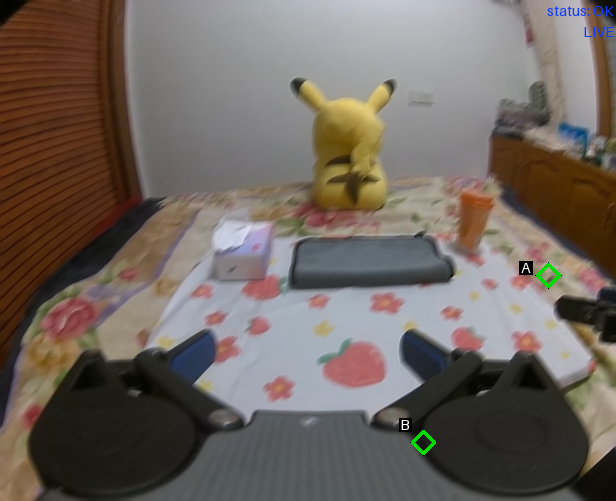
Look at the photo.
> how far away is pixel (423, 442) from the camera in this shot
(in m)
0.049 m.
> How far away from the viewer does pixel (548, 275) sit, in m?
0.495 m.
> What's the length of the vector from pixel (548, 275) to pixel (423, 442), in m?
0.689 m.
